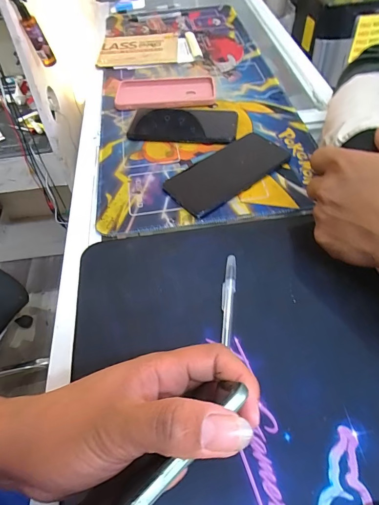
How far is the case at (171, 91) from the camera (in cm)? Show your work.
Edge pixels: (115, 95), (215, 90)
Real size across the line of sight: about 16.6 cm
Size in the image = sqrt((215 - 115)^2 + (95 - 90)^2) = 100 px
Focal length: about 330 px
Depth = focal length * real size / size in the image = 330 * 16.6 / 100 = 54.8 cm
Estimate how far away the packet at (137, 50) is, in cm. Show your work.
Edge pixels: (99, 53), (177, 48)
Real size across the line of sight: about 15.6 cm
Size in the image = sqrt((177 - 99)^2 + (53 - 48)^2) = 78 px
Depth = focal length * real size / size in the image = 330 * 15.6 / 78 = 66.0 cm
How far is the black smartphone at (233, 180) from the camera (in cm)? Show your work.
Edge pixels: (177, 203), (277, 145)
Real size across the line of sight: about 14.9 cm
Size in the image = sqrt((277 - 177)^2 + (203 - 145)^2) = 116 px
Depth = focal length * real size / size in the image = 330 * 14.9 / 116 = 42.4 cm
